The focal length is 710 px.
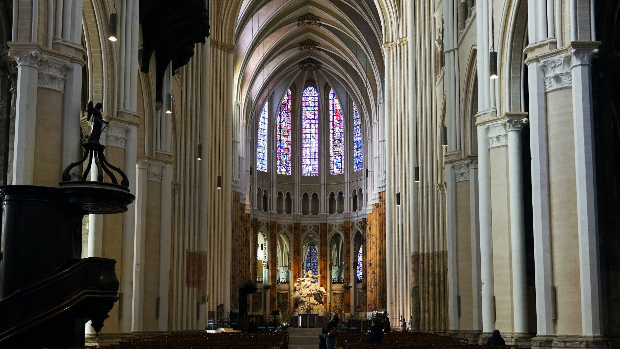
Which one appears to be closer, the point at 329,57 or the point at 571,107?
the point at 571,107

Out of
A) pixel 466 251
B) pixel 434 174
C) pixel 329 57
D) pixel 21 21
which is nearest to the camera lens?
pixel 21 21

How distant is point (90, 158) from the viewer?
11.9 meters

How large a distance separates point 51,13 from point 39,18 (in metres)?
0.28

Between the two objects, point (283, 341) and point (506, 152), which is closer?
point (506, 152)

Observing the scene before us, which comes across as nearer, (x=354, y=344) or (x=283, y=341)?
(x=354, y=344)

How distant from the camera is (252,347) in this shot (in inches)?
507

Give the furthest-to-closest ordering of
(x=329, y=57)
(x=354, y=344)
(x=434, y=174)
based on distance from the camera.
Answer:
1. (x=329, y=57)
2. (x=434, y=174)
3. (x=354, y=344)

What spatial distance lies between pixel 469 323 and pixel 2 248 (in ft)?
46.6

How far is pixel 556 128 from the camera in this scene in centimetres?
1285

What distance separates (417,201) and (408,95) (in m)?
5.22

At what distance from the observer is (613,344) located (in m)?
11.8

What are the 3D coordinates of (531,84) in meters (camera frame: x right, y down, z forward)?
(4.09, -1.65, 13.18)

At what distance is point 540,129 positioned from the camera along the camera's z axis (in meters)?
13.1

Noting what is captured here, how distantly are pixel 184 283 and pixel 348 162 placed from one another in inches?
1229

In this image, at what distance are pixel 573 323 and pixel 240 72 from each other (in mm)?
35516

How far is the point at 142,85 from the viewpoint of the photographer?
2064 cm

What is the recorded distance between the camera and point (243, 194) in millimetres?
47406

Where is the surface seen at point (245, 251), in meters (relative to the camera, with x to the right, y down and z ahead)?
(-4.19, 4.97, 46.06)

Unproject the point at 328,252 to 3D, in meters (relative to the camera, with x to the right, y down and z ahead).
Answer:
(1.44, 5.99, 54.72)

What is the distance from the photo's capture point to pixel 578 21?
500 inches

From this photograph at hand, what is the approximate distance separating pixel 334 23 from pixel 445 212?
83.0 feet

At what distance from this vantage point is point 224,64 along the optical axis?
34438mm
